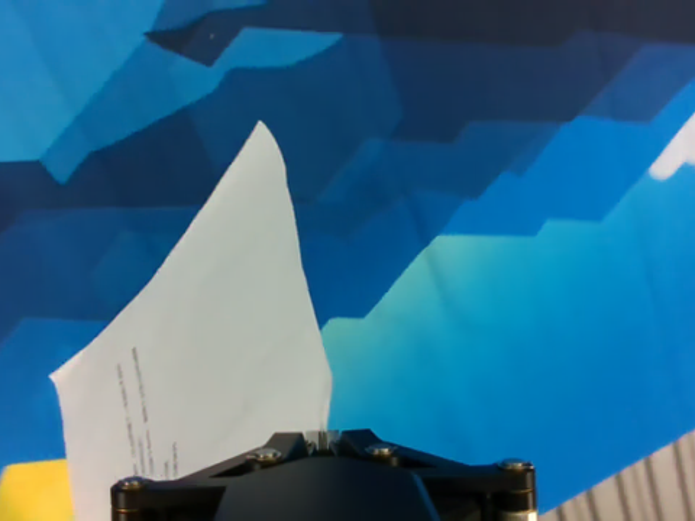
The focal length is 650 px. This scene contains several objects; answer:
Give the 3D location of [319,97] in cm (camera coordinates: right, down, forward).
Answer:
(-2.4, -13.6, 54.6)

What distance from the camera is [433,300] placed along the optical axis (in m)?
0.638

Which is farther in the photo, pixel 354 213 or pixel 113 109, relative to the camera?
pixel 354 213

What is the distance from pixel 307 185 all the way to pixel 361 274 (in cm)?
9.9

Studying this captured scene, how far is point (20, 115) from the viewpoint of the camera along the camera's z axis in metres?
0.475

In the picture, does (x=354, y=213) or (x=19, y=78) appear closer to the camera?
(x=19, y=78)

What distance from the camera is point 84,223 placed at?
51.0 centimetres

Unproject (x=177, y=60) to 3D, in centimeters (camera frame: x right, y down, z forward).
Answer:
(-13.0, -15.3, 50.1)

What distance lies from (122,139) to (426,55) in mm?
262

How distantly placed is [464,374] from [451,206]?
180 mm

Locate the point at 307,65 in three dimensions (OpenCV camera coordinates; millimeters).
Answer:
(-33, -159, 535)

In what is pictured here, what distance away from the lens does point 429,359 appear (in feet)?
2.146

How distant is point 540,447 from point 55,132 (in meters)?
0.575

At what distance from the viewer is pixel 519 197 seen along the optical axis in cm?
63.7

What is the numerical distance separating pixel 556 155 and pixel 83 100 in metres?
0.421

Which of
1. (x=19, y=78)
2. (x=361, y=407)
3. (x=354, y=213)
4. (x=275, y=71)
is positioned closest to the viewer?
(x=19, y=78)

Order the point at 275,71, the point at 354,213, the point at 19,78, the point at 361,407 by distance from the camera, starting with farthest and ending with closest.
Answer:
1. the point at 361,407
2. the point at 354,213
3. the point at 275,71
4. the point at 19,78

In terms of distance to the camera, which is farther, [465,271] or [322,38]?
[465,271]

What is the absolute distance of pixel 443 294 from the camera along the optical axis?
64.0cm

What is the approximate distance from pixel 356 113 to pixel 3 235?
297 millimetres

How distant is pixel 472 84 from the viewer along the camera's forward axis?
23.22 inches

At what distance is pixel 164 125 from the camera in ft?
1.675

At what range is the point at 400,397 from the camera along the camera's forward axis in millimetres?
655
